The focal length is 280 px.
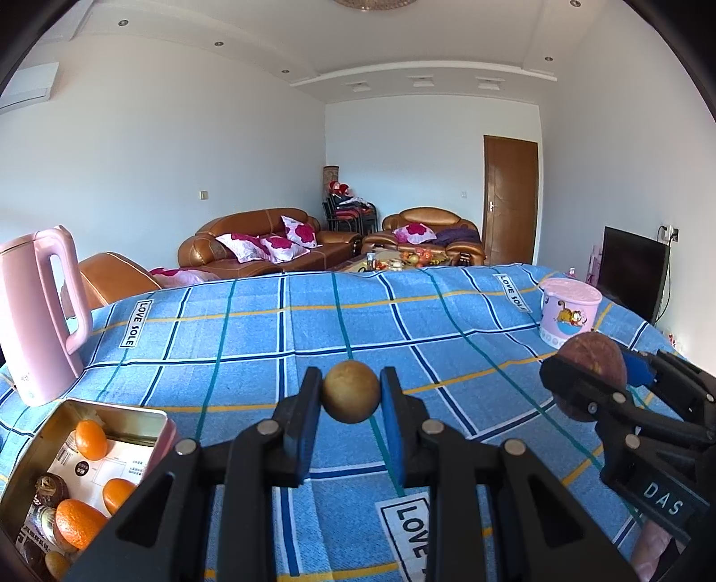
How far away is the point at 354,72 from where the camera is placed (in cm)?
268.4

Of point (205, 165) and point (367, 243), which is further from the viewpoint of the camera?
point (367, 243)

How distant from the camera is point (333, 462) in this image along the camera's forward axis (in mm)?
180

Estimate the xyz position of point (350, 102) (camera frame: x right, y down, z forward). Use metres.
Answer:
(0.005, -3.442, 3.686)

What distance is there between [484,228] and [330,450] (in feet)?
14.015

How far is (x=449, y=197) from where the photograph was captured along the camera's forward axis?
3732mm

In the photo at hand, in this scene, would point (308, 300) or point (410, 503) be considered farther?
point (308, 300)

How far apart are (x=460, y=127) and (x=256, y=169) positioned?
9.967 ft

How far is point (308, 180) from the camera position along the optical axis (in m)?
3.846

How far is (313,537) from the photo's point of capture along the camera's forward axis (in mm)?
120

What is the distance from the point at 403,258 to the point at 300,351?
181.9cm

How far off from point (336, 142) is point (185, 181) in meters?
2.873

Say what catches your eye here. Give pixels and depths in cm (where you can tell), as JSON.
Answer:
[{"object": "pink kettle", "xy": [38, 314]}, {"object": "small round tan fruit", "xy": [351, 397], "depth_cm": 10.5}, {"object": "open metal tin", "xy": [112, 414]}, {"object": "blue checked cloth", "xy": [313, 323], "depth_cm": 34.8}]

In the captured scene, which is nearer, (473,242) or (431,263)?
(431,263)

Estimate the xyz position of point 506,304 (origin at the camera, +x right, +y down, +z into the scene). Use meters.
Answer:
(0.258, -0.003, 0.399)

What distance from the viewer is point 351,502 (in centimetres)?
14.7

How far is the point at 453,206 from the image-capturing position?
3.749 metres

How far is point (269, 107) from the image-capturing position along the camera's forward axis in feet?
9.069
